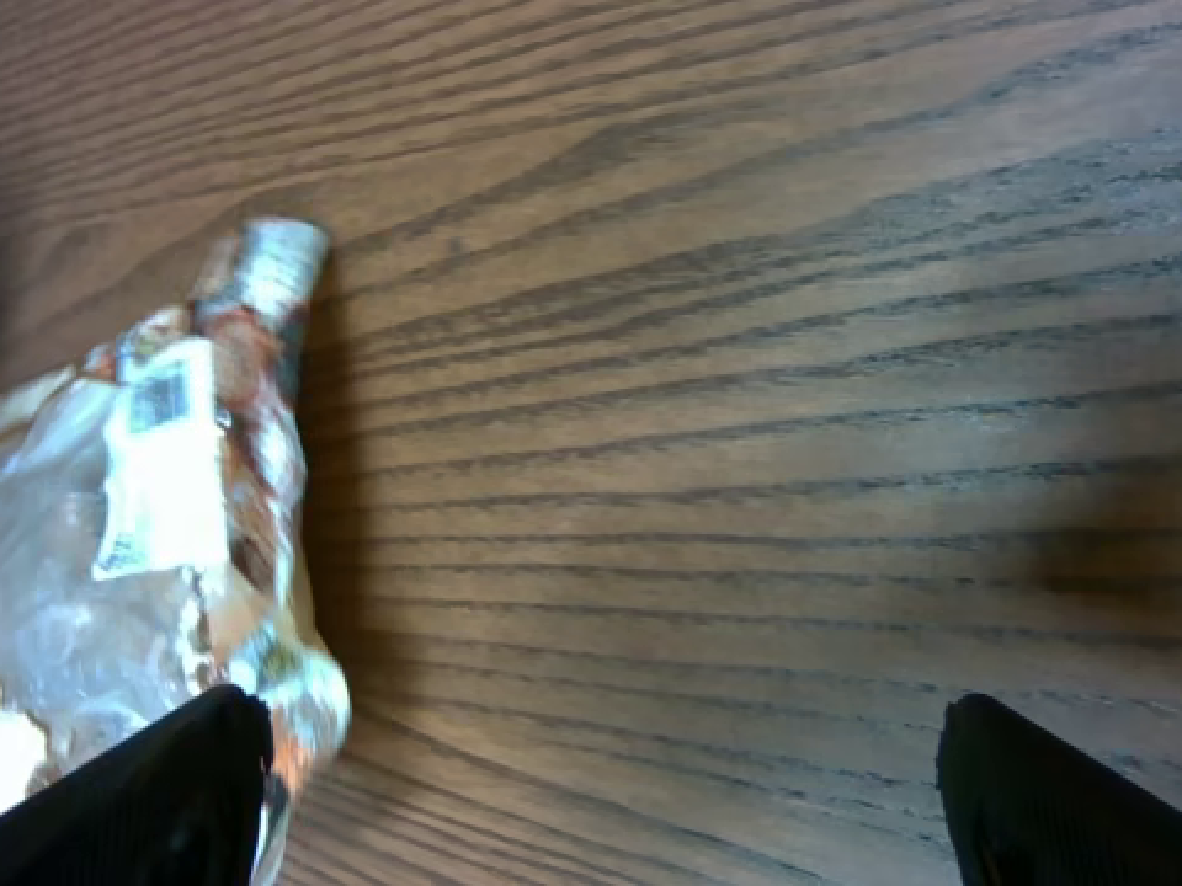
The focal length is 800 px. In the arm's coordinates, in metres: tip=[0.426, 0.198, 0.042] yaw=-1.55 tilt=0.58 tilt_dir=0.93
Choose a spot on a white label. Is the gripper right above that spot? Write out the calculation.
White label: at (166, 532)
Where the gripper would land: (754, 619)
Error right in the picture ≈ -0.122 m
Error up in the picture ≈ 0.009 m
Picture right, in the arm's axes = (cos(yaw), sin(yaw)) = (cos(-1.55), sin(-1.55)) = (0.021, -1.000)
Picture up, in the arm's axes = (-sin(yaw), cos(yaw)) = (1.000, 0.021)
Move = error right × picture right + error up × picture up = -0.122 × (0.021, -1.000) + 0.009 × (1.000, 0.021) = (0.006, 0.122) m
Target = tip + move = (0.426, 0.198) + (0.006, 0.122) = (0.432, 0.320) m
Length of the move = √(0.006² + 0.122²) = 0.122 m
Lined up (within 0.02 m)? 0.122 ≥ 0.02, so no
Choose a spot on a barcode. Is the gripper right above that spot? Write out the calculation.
Barcode: at (161, 397)
Where the gripper would land: (754, 619)
Error right in the picture ≈ -0.127 m
Error up in the picture ≈ 0.037 m
Picture right, in the arm's axes = (cos(yaw), sin(yaw)) = (cos(-1.55), sin(-1.55)) = (0.021, -1.000)
Picture up, in the arm's axes = (-sin(yaw), cos(yaw)) = (1.000, 0.021)
Move = error right × picture right + error up × picture up = -0.127 × (0.021, -1.000) + 0.037 × (1.000, 0.021) = (0.034, 0.128) m
Target = tip + move = (0.426, 0.198) + (0.034, 0.128) = (0.460, 0.326) m
Length of the move = √(0.034² + 0.128²) = 0.132 m
Lined up (within 0.02 m)? 0.132 ≥ 0.02, so no
